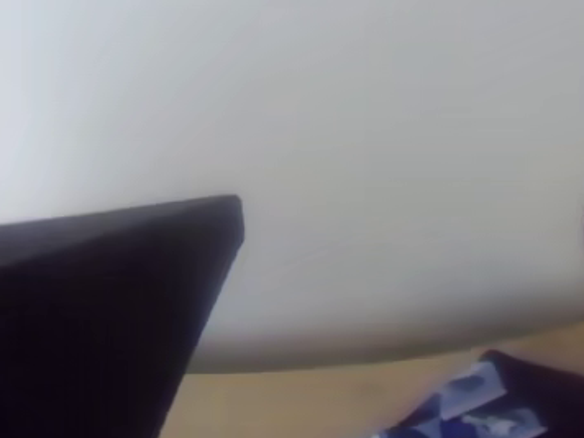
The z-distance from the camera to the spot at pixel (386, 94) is 61.5 centimetres.
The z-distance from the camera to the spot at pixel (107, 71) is 66.7 centimetres.
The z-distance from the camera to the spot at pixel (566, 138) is 60.0 centimetres.
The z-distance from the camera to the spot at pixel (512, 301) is 70.7 centimetres.
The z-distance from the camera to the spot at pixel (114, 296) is 7.6 centimetres.
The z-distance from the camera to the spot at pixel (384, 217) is 68.1 centimetres.
